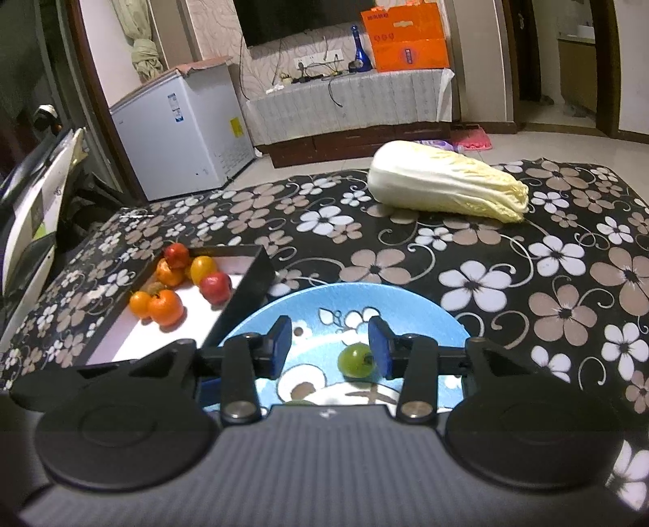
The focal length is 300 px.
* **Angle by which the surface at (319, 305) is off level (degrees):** 51
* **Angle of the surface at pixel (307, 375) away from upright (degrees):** 89
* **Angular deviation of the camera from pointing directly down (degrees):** 52
